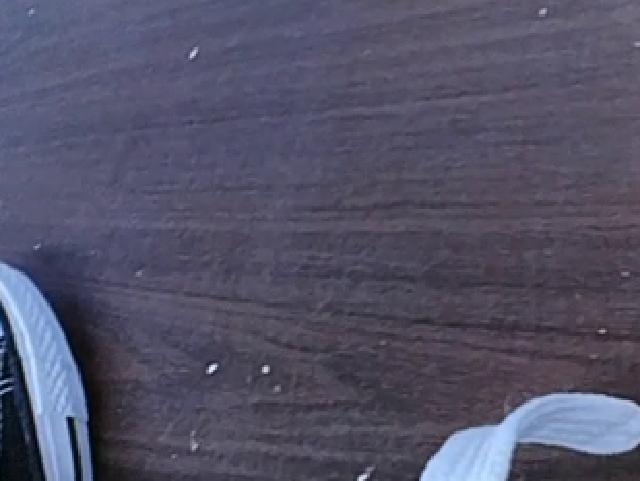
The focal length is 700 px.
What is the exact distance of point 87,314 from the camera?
269 mm

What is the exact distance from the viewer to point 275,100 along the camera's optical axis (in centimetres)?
26.7

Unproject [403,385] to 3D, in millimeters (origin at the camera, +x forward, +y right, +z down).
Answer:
(190, 22, 40)

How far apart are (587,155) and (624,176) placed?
0.01 m

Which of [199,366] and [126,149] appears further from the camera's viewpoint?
[126,149]

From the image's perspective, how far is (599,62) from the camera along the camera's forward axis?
0.20 meters

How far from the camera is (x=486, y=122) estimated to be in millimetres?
213

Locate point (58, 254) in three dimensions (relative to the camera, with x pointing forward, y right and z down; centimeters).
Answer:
(29.6, -11.5, 0.7)

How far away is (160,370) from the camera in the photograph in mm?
238

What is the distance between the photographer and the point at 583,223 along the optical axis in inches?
7.19

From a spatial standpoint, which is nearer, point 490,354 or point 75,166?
point 490,354

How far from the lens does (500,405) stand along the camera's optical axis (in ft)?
0.57

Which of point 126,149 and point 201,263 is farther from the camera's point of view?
point 126,149

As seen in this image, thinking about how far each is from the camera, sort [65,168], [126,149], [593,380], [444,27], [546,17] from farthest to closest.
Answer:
[65,168] > [126,149] > [444,27] > [546,17] > [593,380]

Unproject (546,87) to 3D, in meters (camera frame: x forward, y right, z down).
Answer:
(0.207, 0.070, -0.048)

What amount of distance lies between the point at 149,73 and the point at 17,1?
0.22 meters

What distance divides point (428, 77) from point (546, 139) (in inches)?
2.04

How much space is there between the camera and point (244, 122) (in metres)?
0.27

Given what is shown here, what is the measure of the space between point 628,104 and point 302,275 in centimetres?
11.4

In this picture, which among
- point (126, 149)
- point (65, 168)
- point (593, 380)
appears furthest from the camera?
point (65, 168)

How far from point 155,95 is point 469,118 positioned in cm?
15.6

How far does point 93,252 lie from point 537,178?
0.597ft

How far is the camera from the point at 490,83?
8.62 inches
